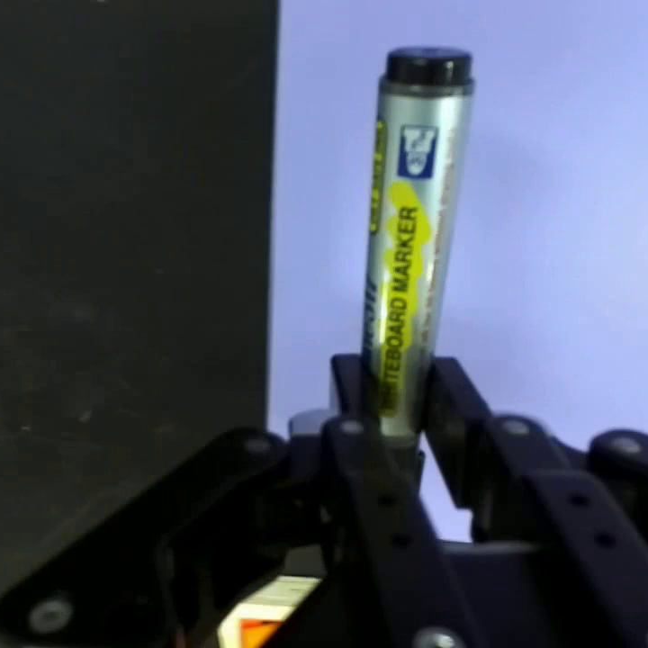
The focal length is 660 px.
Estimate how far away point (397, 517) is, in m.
0.093
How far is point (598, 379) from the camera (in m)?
0.238
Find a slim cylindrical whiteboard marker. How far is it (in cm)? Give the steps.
Location: (412, 243)
Edge pixels: (369, 244), (448, 250)
Size in pixels = √((448 - 369)² + (250 - 244)²) = 79 px
Actual size ≈ 1.7 cm
Depth = focal length · actual size / size in pixels = 660 · 1.7 / 79 = 14.2 cm
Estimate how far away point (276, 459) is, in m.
0.117
